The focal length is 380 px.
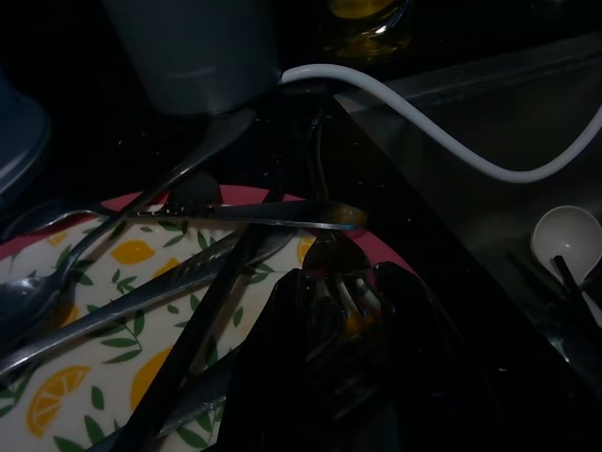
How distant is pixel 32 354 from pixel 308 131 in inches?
7.07

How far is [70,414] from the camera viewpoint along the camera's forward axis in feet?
0.371

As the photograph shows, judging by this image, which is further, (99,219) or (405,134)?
(405,134)

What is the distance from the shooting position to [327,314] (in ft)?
0.355

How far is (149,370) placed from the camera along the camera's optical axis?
0.391ft

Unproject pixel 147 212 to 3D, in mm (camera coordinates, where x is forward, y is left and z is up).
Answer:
(166, 68, 5)

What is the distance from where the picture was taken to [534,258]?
0.420 meters

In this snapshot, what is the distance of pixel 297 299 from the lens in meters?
0.098

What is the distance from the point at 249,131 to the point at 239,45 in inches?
2.28

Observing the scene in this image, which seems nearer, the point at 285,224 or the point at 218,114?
the point at 285,224

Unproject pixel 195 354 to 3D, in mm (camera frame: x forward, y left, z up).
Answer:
(112, 32, -38)

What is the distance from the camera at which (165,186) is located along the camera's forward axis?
17.6 centimetres

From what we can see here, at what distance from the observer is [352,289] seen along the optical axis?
11.6cm

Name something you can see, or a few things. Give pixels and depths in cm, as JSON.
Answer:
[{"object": "red-rimmed plate", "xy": [95, 378], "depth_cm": 11.9}, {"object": "fork", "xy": [331, 256], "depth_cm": 13.2}, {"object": "grey container", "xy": [197, 47], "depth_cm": 24.2}]

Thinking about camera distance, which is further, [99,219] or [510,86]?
[510,86]

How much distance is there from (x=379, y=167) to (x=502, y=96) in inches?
7.95

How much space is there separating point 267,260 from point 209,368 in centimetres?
4.5

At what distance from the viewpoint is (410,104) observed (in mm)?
310
